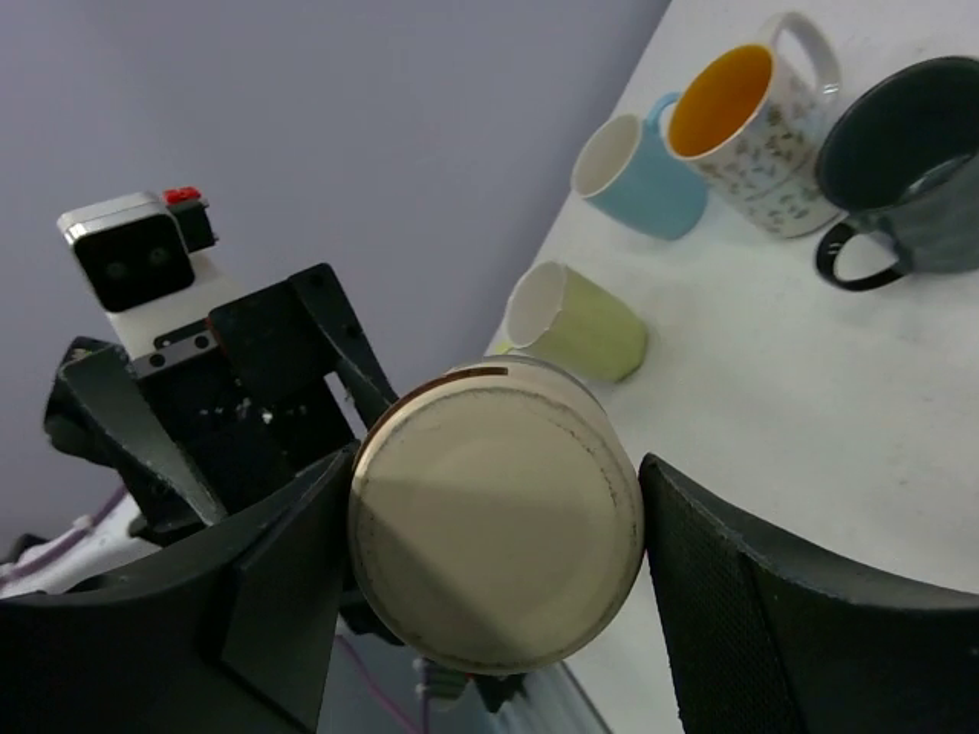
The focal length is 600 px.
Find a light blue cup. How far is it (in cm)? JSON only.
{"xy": [650, 176], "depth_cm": 50.1}
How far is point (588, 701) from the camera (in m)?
0.45
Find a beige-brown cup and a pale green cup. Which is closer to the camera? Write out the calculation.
Beige-brown cup: pixel (493, 535), depth: about 12.4 cm
Pale green cup: pixel (582, 324), depth: about 48.9 cm
Comparison: 12.4 < 48.9
Closer: beige-brown cup
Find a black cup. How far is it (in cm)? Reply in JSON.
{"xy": [903, 161], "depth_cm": 36.7}
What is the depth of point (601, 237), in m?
0.66
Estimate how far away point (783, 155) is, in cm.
38.6
